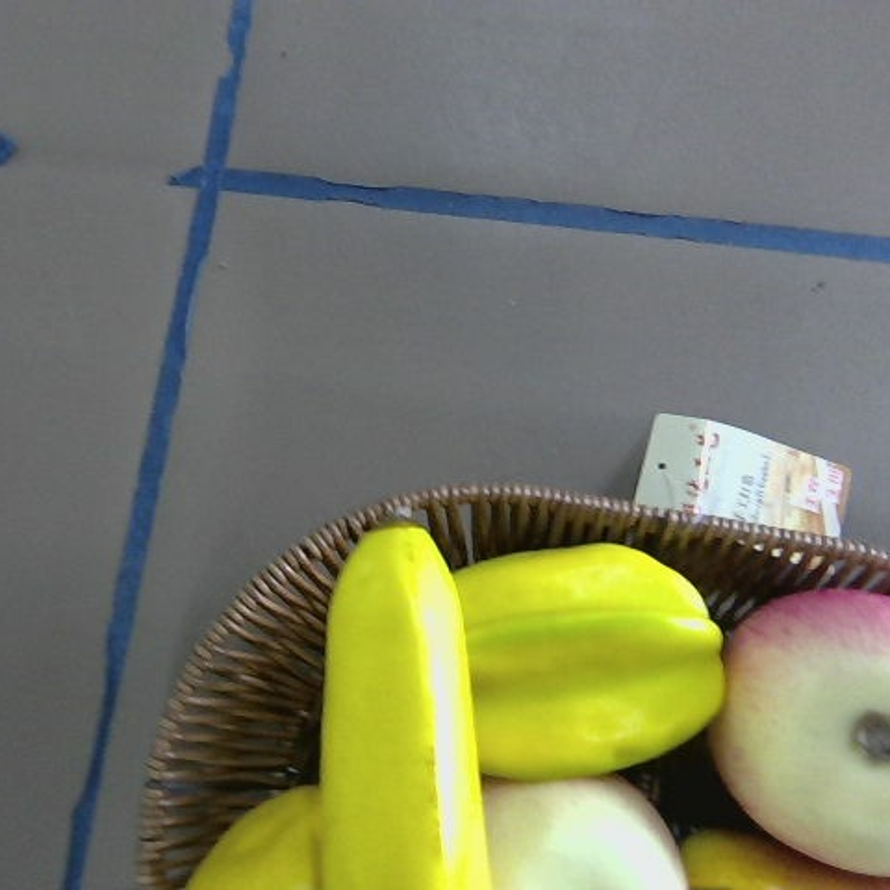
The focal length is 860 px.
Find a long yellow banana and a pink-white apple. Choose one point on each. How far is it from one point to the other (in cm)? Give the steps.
Long yellow banana: pixel (401, 787), depth ≈ 21.4 cm
Pink-white apple: pixel (818, 737), depth ≈ 23.5 cm
Offset across the image ≈ 11.6 cm
Depth offset = 23.5 - 21.4 = 2.1 cm
Distance = sqrt(offset across the image^2 + depth offset^2) = sqrt(11.6^2 + 2.1^2) = 11.8 cm
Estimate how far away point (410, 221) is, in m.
0.347
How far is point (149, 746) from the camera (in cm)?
32.8
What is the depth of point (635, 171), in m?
0.342
